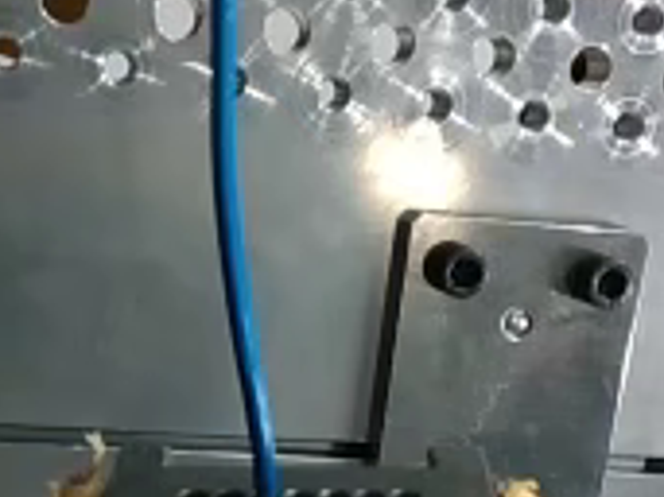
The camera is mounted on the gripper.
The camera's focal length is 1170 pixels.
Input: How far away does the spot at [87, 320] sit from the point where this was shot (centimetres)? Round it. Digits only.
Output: 22
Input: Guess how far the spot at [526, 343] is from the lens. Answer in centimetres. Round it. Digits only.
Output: 24
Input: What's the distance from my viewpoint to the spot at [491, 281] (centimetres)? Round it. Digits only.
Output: 23
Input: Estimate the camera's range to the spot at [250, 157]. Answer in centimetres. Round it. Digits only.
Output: 22
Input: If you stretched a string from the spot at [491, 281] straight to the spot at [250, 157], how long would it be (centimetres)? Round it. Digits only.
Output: 5
